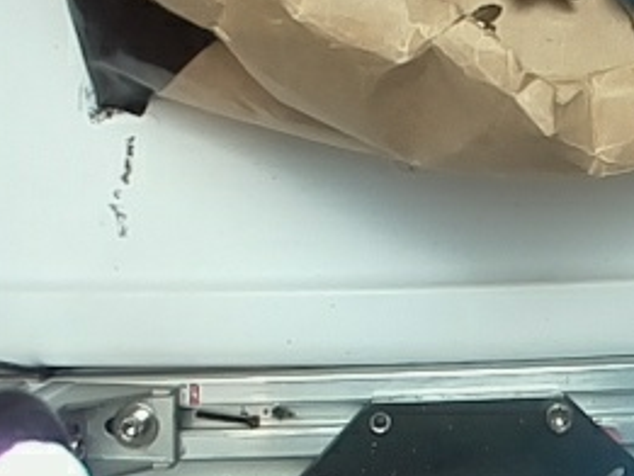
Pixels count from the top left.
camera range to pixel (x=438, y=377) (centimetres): 28
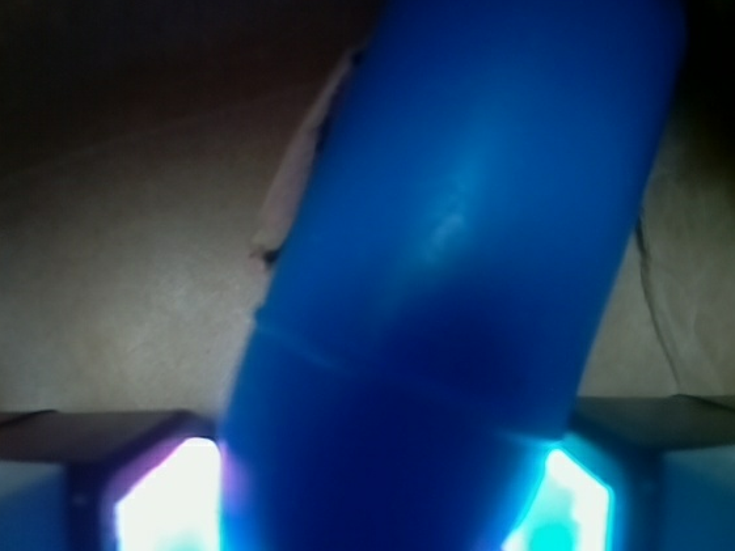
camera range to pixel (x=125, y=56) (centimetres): 7
